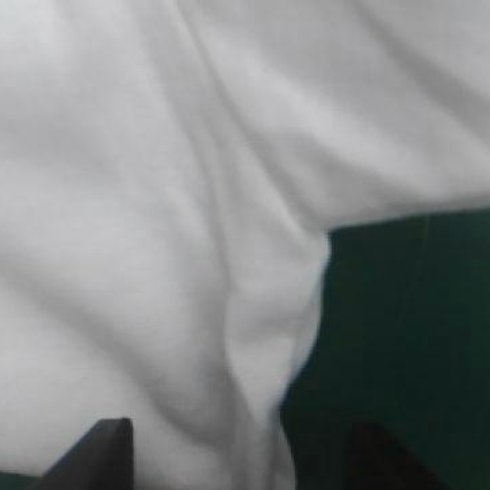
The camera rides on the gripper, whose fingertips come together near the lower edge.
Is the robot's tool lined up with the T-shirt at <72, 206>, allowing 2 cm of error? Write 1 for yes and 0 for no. 0
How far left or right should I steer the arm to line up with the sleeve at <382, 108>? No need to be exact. Right 2 cm
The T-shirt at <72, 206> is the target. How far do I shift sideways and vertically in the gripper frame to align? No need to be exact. Left 3 cm, up 5 cm
